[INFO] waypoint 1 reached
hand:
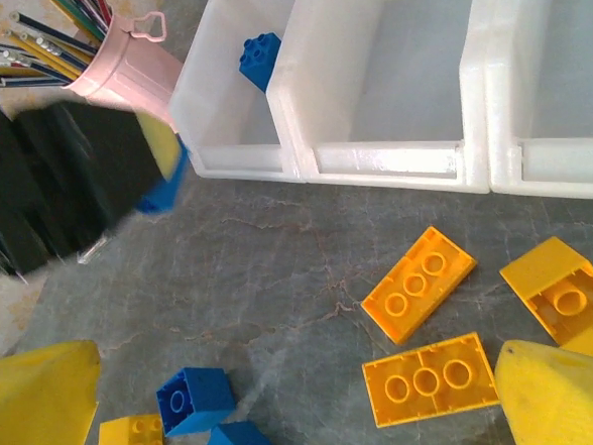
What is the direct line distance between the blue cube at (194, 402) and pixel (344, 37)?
26.9 cm
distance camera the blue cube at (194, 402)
25.7 cm
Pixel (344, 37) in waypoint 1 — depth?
27.9 cm
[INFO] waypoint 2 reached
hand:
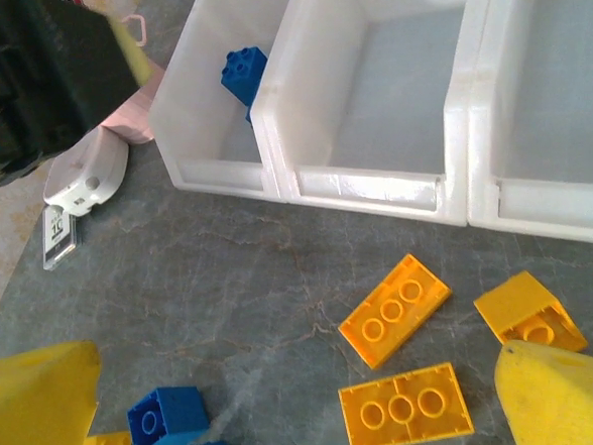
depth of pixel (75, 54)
16.6 cm
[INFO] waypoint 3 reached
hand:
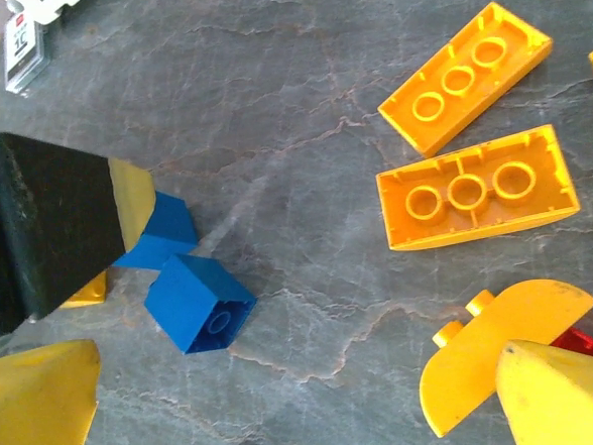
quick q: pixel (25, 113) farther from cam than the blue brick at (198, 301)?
yes
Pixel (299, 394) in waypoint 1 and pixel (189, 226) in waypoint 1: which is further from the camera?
pixel (189, 226) in waypoint 1
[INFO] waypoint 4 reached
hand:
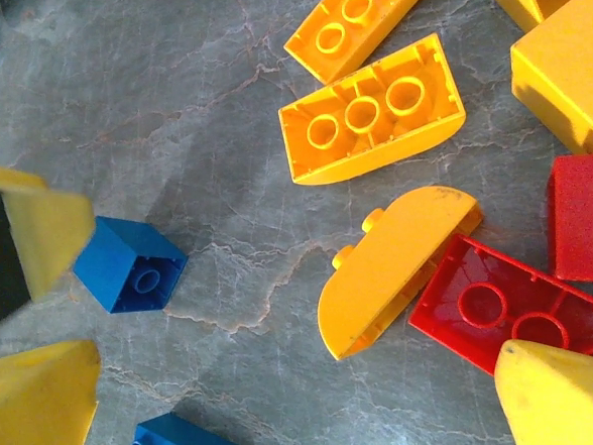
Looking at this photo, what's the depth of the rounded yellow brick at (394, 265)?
11.8 cm
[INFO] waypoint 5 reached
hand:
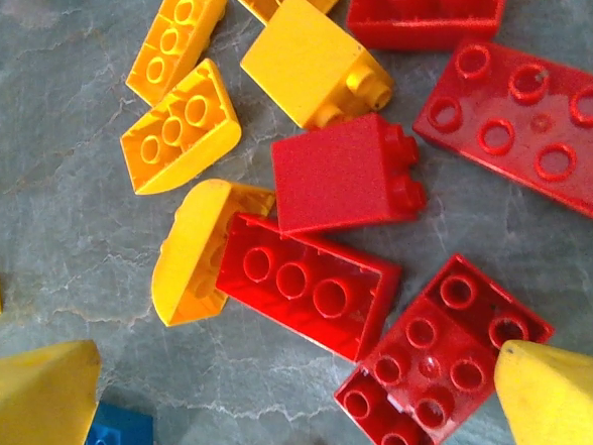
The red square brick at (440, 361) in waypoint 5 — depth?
11.5 cm
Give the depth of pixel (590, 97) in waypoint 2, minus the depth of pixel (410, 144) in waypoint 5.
9.2 cm
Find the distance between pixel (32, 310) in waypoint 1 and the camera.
52.2 cm
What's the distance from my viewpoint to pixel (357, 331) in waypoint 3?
17.7 cm
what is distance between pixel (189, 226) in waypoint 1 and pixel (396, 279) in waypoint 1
22.3 cm
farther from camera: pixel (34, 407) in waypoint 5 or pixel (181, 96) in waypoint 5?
pixel (181, 96) in waypoint 5
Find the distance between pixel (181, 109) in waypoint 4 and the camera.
22.0 cm
